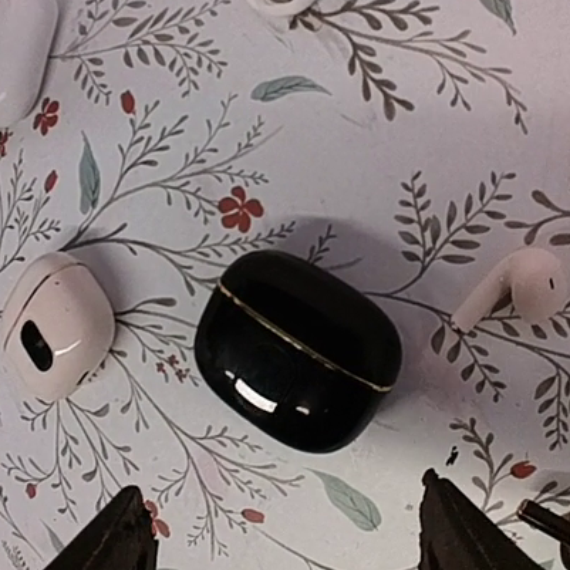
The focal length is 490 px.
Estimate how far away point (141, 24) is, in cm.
16.1
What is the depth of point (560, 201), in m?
0.108
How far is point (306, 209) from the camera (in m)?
0.136
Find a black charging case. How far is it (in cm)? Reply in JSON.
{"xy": [300, 354], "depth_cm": 11.1}
